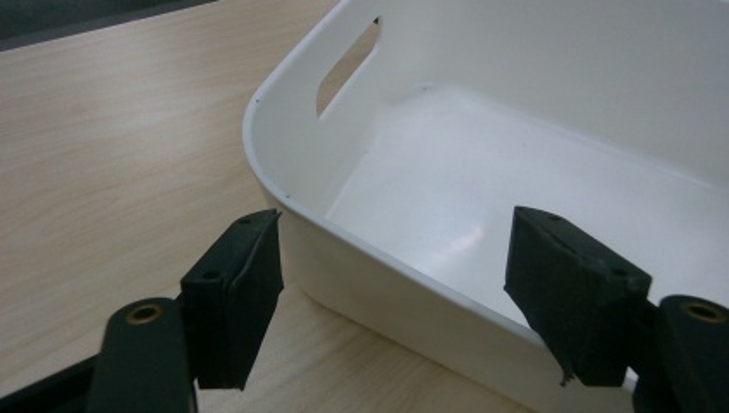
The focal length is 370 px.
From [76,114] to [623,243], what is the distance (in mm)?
342

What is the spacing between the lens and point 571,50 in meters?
0.230

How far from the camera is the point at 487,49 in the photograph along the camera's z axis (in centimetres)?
25.0

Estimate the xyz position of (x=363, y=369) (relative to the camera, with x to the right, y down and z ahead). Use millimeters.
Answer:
(-1, 72, 166)

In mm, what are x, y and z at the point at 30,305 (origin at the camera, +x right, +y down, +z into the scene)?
(-153, 45, 170)

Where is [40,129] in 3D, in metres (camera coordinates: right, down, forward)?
(-0.199, -0.047, 0.227)

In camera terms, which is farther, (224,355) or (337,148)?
(337,148)

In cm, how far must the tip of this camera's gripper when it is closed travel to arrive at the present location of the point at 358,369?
8.4

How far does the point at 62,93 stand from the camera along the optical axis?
0.807ft

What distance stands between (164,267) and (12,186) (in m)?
0.104

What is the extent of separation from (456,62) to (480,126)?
0.049m

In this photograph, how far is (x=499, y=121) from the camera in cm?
25.9

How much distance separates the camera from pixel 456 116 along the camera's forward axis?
10.14 inches

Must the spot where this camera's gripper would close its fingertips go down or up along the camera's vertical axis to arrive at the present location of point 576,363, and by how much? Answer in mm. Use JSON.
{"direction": "down", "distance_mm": 24}

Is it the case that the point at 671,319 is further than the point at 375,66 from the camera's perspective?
No

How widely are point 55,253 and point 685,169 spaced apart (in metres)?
0.366

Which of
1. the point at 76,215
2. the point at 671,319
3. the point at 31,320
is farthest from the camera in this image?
the point at 76,215

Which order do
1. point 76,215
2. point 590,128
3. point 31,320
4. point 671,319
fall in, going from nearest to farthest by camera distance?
point 671,319 < point 31,320 < point 76,215 < point 590,128

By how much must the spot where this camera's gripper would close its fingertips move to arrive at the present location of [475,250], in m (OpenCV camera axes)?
(0.050, 0.016, 0.089)

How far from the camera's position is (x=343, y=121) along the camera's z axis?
0.696ft

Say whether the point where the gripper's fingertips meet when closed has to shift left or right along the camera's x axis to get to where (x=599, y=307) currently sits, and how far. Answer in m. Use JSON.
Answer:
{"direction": "right", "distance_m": 0.035}

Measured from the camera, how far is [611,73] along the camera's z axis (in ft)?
0.744

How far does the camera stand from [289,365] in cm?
16.4

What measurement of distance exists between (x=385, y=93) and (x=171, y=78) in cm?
15.3

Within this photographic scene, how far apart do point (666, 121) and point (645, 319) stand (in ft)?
0.729

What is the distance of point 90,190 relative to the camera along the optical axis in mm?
206

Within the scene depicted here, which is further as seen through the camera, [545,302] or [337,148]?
[337,148]
